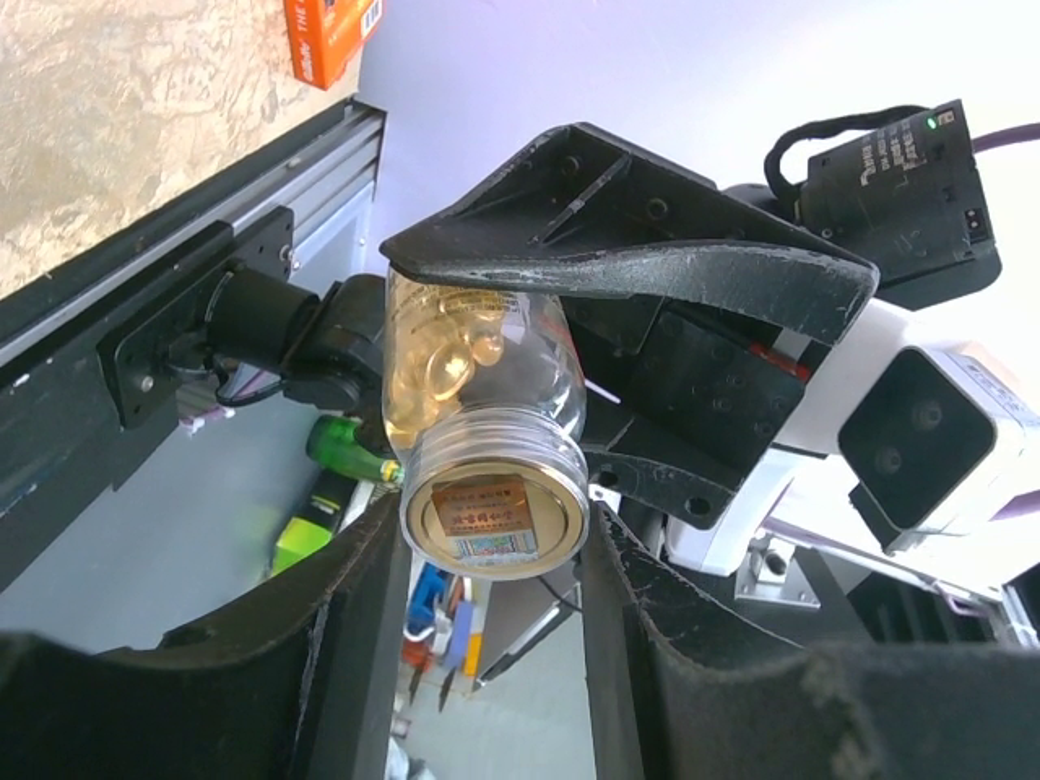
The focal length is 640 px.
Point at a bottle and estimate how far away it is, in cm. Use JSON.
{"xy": [481, 372], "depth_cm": 14.1}
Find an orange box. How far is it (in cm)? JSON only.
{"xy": [330, 31], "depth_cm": 41.3}
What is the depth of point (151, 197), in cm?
34.0
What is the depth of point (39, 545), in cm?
34.1
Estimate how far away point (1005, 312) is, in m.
0.617
